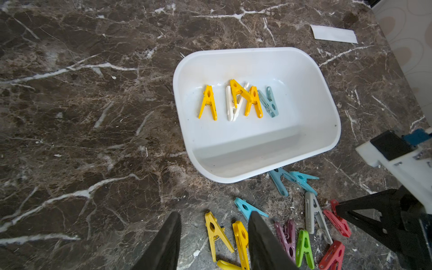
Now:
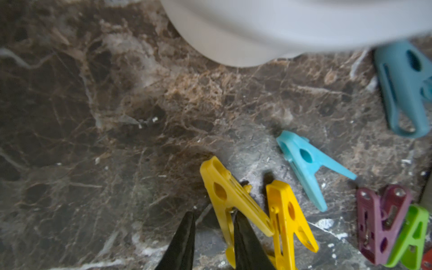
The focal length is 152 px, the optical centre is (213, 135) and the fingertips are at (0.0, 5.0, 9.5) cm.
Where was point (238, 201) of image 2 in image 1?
[219, 232]
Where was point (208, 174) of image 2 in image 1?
[208, 218]
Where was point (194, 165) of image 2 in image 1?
[200, 216]
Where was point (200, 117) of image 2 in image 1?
[202, 194]
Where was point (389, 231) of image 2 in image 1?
[291, 243]
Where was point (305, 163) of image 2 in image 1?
[245, 210]
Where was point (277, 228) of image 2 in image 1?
[238, 244]
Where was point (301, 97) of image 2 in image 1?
[241, 182]
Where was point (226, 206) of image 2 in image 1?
[214, 235]
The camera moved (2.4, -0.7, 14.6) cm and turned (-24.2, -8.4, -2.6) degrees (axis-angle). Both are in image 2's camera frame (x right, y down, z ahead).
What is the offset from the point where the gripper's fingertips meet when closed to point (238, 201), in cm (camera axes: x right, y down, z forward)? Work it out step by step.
Same point in image 1: (219, 232)
Lens distortion: small, but non-square pixels can throw off triangulation
Depth by eye ≈ 8.5 cm
Right of the camera ≈ 1.4 cm
Down from the camera ≈ 3.5 cm
Offset = (right, down, depth) − fingertips = (1.4, 3.5, 8.5) − (0.0, 5.0, 9.5) = (1.4, -1.5, -1.0) cm
Between the fingers? no
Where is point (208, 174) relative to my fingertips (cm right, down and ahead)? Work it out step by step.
Same point in image 1: (208, 218)
Lens distortion: small, but non-square pixels can throw off triangulation
Depth by eye ≈ 8.3 cm
Right of the camera = (x − centre x) × depth / focal length = (208 − 213) × 8.3 / 152 = -0.3 cm
Down from the camera = (y − centre y) × depth / focal length = (174 − 135) × 8.3 / 152 = 2.1 cm
Offset = (right, down, depth) − fingertips = (-0.3, 2.1, 8.3) − (0.0, 5.0, 9.5) = (-0.3, -2.9, -1.2) cm
Between the fingers? no
